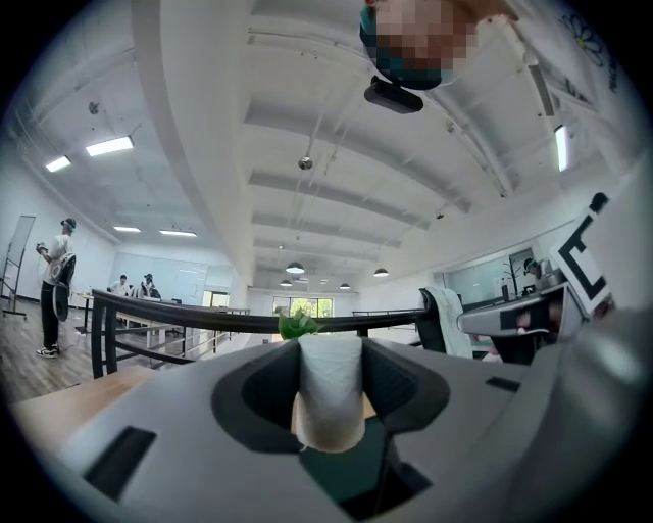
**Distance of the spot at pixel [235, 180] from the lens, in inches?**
Around 90.3 in.

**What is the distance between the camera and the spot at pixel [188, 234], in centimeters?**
Looks like 352.6 cm.

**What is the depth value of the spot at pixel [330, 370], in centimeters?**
That's 7.8 cm.

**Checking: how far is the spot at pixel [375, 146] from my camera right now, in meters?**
Maybe 2.232 m.

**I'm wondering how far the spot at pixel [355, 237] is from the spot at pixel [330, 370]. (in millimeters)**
Just about 5095 mm.

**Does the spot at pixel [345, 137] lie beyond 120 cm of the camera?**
yes

